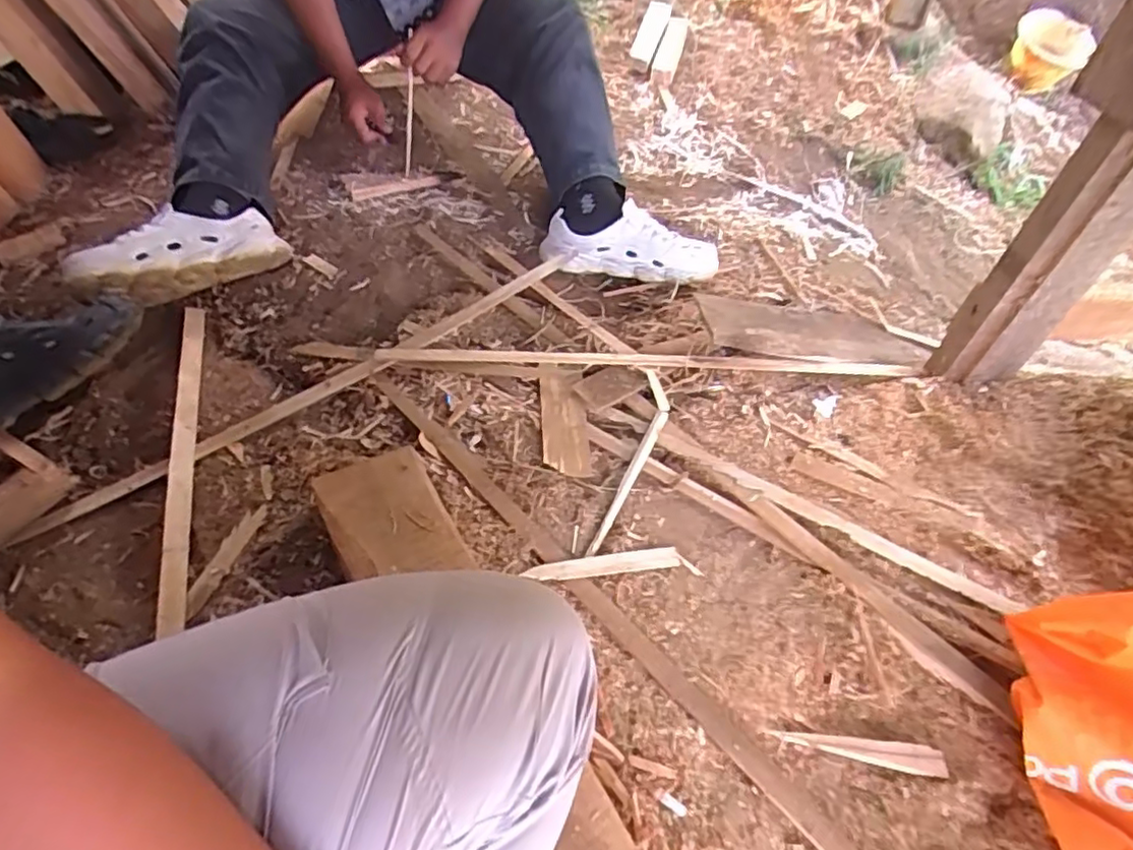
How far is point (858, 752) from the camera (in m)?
0.626
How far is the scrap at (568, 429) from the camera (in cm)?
85.4
